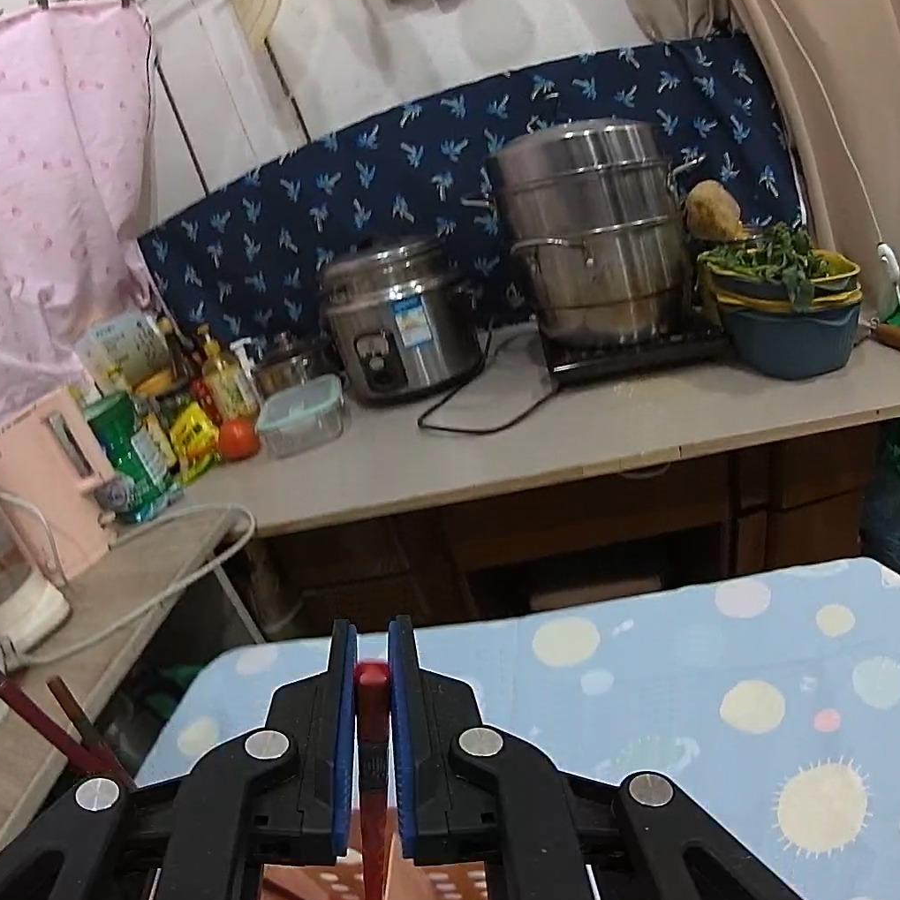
Operator: With the gripper opened to 600 mm, will the rice cooker fit between the fingers? (yes/no)
Robot: Yes.
